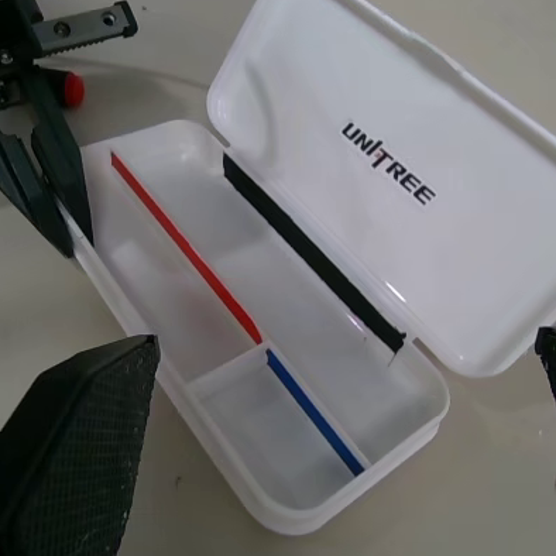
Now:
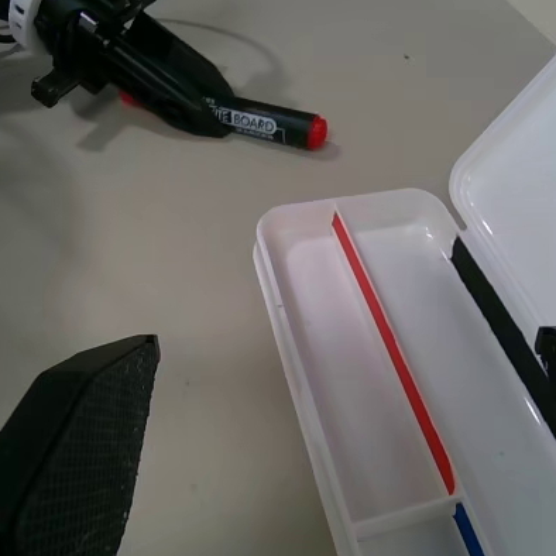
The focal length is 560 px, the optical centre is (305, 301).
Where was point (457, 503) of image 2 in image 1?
[266, 350]
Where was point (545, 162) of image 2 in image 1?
[277, 77]
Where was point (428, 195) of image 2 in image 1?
[191, 124]
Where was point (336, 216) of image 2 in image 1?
[114, 157]
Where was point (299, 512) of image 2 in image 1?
hidden
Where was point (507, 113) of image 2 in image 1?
[239, 41]
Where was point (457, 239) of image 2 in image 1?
[225, 156]
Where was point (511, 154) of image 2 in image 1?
[250, 75]
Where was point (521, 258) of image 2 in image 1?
[277, 159]
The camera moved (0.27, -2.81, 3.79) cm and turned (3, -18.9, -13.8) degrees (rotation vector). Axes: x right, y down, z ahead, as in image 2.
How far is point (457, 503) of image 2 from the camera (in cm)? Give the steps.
Match in image 1: (266, 350)
Lens distortion: small
Without the rotation = (266, 350) rotated by (-3, 18.9, 13.8) degrees = (438, 393)
Shift in y = 393 - 503 = -110 px
Pixels from centre = 393 - 301 = 92 px
Depth = (focal length × move down - pixels from centre × move ahead) / shift = (560 × (-2.81) - 92 × 3.79) / (-110) = (-1573.6 - 348.68) / (-110) = -1922.28 / (-110) = 17.5 cm
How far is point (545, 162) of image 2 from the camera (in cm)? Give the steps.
Match in image 1: (277, 77)
Lens distortion: small
Without the rotation = (277, 77) rotated by (-3, 18.9, 13.8) degrees = (517, 122)
Shift in y = 122 - 162 = -40 px
Pixels from centre = 122 - 301 = -179 px
Depth = (focal length × move down - pixels from centre × move ahead) / shift = (560 × (-2.81) - (-179) × 3.79) / (-40) = (-1573.6 - (-678.41)) / (-40) = -895.19 / (-40) = 22.4 cm
